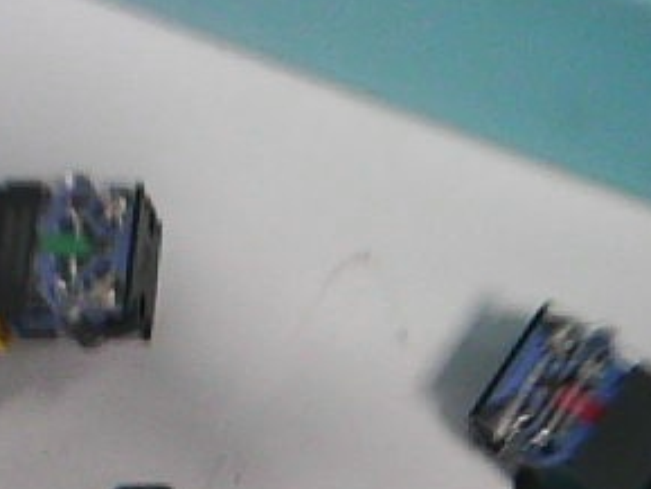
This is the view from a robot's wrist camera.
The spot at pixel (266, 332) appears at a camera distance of 28.3cm.
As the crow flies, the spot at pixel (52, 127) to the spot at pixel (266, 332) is 8.5cm.
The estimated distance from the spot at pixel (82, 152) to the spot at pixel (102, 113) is 1.2cm.
